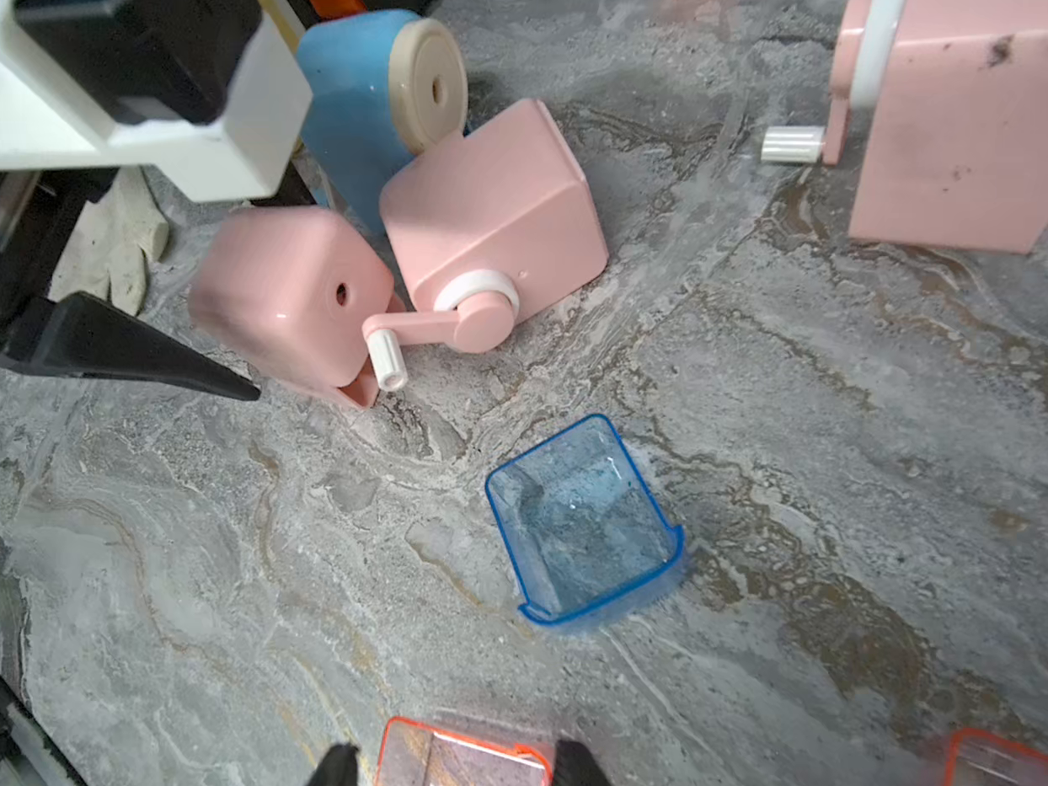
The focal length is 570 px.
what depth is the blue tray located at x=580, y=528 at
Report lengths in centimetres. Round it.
The depth of the blue tray located at x=580, y=528 is 21 centimetres.
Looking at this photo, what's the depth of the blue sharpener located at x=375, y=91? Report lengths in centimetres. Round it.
The blue sharpener located at x=375, y=91 sits 23 centimetres from the camera.
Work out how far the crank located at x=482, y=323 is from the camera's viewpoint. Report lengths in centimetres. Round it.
The distance between the lens and the crank located at x=482, y=323 is 22 centimetres.
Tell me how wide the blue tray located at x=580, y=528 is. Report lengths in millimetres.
A gripper closing on the blue tray located at x=580, y=528 needs an opening of about 58 millimetres.
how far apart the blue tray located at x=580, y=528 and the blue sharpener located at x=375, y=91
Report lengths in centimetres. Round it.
The estimated distance from the blue sharpener located at x=375, y=91 to the blue tray located at x=580, y=528 is 18 centimetres.
